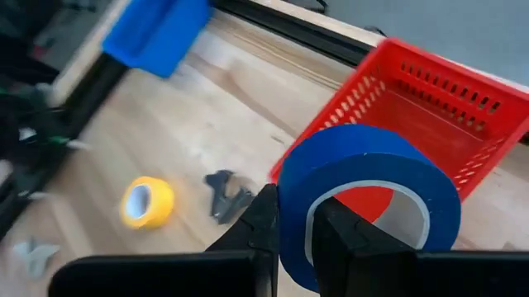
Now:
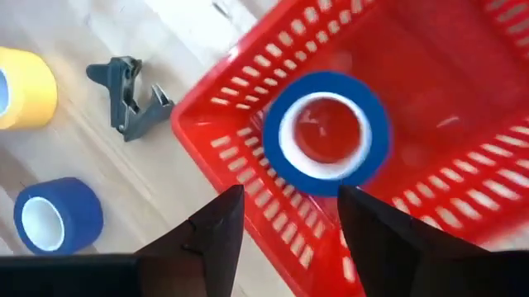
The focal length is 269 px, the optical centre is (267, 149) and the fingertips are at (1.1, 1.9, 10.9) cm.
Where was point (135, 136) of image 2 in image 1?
[226, 219]
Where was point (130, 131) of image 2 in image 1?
[223, 215]
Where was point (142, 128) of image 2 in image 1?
[232, 212]
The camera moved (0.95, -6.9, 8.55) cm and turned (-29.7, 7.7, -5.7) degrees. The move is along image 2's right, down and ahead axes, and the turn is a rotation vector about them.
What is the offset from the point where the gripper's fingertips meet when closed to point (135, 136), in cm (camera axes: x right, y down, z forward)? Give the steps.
Same point in image 1: (226, 219)
Lens distortion: small
Without the rotation = (226, 219) rotated by (29.7, -7.7, 5.7) degrees = (187, 70)
Shift in y = 70 − 136 = -66 px
Pixels from centre = 70 − 149 = -79 px
Depth = (focal length × move down − pixels from centre × move ahead) / shift = (269 × (-6.9) − (-79) × 8.55) / (-66) = (-1856.1 − (-675.45)) / (-66) = -1180.65 / (-66) = 17.9 cm
Right of the camera = (x − centre x) × depth / focal length = (135 − 267) × 17.9 / 269 = -8.8 cm
Down from the camera = (y − centre y) × depth / focal length = (136 − 149) × 17.9 / 269 = -0.9 cm
Offset = (right, down, depth) − fingertips = (-8.8, -0.9, 17.9) − (1.1, 1.9, 10.9) = (-9.9, -2.8, 7.0) cm
Between the fingers? no
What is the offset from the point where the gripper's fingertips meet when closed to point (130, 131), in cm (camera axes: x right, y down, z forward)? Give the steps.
Same point in image 1: (223, 215)
Lens distortion: small
Without the rotation = (223, 215) rotated by (29.7, -7.7, 5.7) degrees = (184, 65)
Shift in y = 65 − 131 = -66 px
Pixels from centre = 65 − 149 = -84 px
Depth = (focal length × move down − pixels from centre × move ahead) / shift = (269 × (-6.9) − (-84) × 8.55) / (-66) = (-1856.1 − (-718.2)) / (-66) = -1137.9 / (-66) = 17.2 cm
Right of the camera = (x − centre x) × depth / focal length = (130 − 267) × 17.2 / 269 = -8.8 cm
Down from the camera = (y − centre y) × depth / focal length = (131 − 149) × 17.2 / 269 = -1.2 cm
Offset = (right, down, depth) − fingertips = (-8.8, -1.2, 17.2) − (1.1, 1.9, 10.9) = (-9.9, -3.1, 6.3) cm
Between the fingers? no
